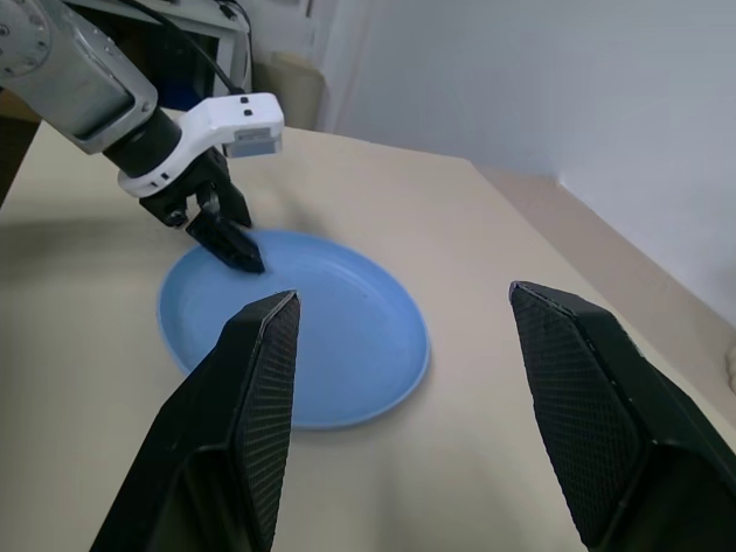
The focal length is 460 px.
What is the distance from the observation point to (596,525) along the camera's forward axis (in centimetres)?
6.7

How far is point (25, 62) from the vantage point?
23.5 centimetres

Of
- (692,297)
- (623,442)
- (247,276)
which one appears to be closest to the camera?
(623,442)

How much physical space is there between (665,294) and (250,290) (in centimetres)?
53.4

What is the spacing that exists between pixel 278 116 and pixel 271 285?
0.128 m

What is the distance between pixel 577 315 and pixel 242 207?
0.335 m

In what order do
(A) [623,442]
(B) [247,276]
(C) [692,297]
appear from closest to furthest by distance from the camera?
(A) [623,442] → (B) [247,276] → (C) [692,297]

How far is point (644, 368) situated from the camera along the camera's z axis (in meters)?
0.066

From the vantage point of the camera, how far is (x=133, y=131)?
0.291 metres

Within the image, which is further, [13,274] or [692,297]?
[692,297]

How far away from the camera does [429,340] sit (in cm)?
34.5

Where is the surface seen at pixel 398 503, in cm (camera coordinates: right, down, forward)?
(1.7, 12.6, 25.5)

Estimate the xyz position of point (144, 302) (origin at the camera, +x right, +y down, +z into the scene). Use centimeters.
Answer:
(-15.5, 1.9, 31.8)

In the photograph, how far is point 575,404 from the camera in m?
0.072

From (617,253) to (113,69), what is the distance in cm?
64.4

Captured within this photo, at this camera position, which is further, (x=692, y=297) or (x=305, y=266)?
(x=692, y=297)

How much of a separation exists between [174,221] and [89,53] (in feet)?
0.401

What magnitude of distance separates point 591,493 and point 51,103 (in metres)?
0.312

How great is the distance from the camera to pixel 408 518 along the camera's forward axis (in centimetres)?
25.0

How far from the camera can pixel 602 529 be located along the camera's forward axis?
66 mm

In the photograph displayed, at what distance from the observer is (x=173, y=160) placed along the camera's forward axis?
12.22 inches

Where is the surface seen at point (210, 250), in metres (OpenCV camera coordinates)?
(-0.118, -0.019, 0.345)

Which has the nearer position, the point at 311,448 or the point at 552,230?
the point at 311,448
